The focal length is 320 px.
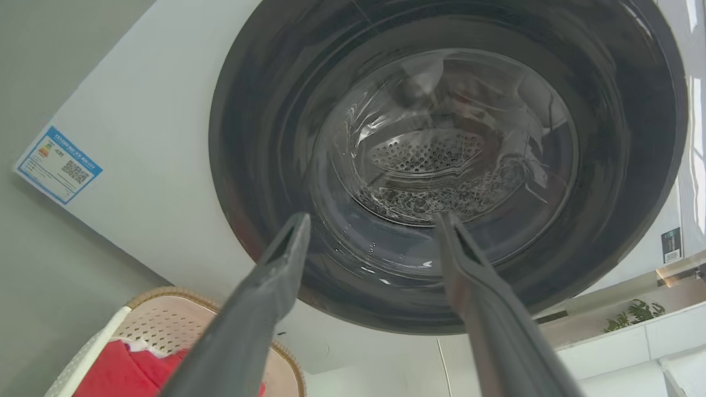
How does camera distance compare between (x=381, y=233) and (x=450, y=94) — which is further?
(x=381, y=233)

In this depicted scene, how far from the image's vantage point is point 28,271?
0.388 m

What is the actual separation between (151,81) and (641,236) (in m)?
0.553

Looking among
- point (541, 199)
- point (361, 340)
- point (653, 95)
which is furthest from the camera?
point (361, 340)

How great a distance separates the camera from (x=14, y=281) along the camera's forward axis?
37.2 centimetres

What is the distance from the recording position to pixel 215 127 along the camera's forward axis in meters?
0.332

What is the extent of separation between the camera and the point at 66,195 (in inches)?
17.23

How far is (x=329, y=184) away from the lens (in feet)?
1.329

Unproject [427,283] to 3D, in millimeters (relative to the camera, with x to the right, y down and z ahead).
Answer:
(109, 125, 461)

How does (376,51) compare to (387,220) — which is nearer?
(376,51)

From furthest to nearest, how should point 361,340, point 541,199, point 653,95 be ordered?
point 361,340 → point 541,199 → point 653,95

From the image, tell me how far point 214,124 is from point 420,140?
22.6cm

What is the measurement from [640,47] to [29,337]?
67.5 centimetres

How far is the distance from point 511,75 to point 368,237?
0.266 m

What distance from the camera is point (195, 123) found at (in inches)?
13.75

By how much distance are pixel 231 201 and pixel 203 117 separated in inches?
3.72

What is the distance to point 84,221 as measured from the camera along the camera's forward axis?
1.518 ft

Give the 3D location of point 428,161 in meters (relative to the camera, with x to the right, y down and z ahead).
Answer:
(0.094, -0.046, 0.399)

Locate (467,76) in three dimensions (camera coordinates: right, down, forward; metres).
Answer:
(0.112, -0.119, 0.310)

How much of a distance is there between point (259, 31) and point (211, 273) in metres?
0.361

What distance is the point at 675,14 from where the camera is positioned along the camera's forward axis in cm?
23.9

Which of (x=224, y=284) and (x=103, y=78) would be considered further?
(x=224, y=284)

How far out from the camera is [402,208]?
1.466 ft
